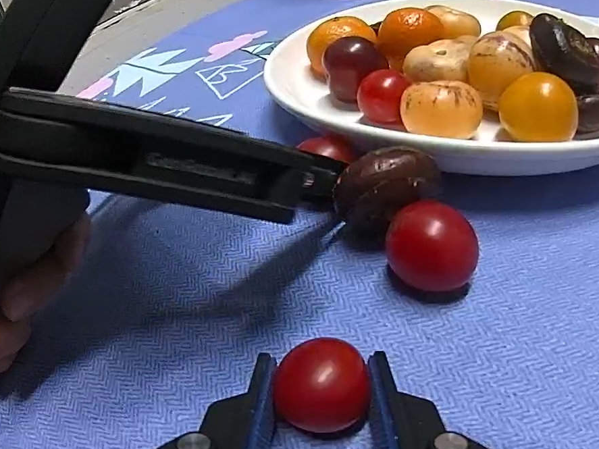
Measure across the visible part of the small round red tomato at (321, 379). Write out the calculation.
Physical size ≈ 2.7 cm
Edge pixels: (321, 338), (321, 433)
Apparent size = 433 − 338 = 95 px
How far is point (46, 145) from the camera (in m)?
0.078
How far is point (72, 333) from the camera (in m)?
0.164
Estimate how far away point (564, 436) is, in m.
0.101
